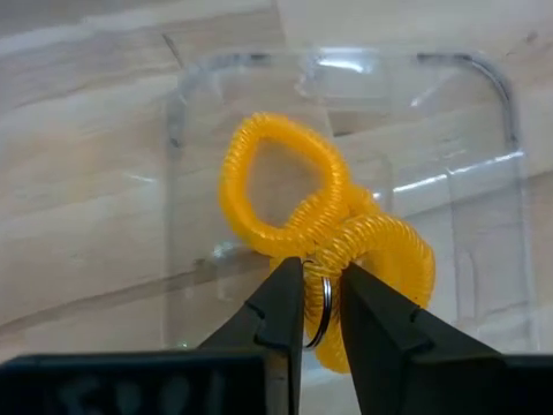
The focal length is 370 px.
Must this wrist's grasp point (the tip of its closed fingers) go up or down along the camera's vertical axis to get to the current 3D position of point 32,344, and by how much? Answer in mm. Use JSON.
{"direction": "down", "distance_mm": 34}

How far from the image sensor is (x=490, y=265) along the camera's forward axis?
0.502 feet

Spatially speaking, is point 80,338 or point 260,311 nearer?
point 260,311

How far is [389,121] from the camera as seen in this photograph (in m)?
0.161

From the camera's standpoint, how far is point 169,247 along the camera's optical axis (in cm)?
15.5

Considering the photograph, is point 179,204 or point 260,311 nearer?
point 260,311

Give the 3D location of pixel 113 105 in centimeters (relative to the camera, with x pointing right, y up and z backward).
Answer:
(-6.9, 4.4, -16.2)

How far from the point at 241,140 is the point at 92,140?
71 mm

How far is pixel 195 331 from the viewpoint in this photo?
15.1 cm

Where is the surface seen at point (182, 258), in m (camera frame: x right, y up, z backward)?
(-0.038, -0.021, -0.154)

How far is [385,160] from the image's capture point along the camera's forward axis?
0.521 feet

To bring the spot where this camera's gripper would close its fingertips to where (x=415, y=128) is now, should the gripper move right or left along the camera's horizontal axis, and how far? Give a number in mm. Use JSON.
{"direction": "right", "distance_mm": 46}

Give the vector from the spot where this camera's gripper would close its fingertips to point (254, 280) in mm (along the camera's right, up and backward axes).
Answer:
(-24, -10, -44)

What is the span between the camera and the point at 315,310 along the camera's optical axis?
0.098 metres

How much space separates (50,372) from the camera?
0.036 metres

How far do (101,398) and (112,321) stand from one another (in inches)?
5.00

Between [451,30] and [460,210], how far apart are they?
8.2 centimetres

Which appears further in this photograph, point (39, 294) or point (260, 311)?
point (39, 294)

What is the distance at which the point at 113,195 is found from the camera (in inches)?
6.19

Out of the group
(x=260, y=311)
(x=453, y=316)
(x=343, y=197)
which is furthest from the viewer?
(x=453, y=316)

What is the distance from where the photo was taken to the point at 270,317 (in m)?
0.070

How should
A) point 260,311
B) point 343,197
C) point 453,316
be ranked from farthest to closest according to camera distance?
point 453,316, point 343,197, point 260,311

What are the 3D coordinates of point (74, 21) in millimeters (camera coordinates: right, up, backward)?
(-88, 81, -166)

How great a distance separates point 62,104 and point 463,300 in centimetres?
18.8

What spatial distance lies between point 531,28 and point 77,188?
8.41 inches

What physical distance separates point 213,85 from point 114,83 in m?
0.042

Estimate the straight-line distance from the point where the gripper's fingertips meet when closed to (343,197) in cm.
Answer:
2.7
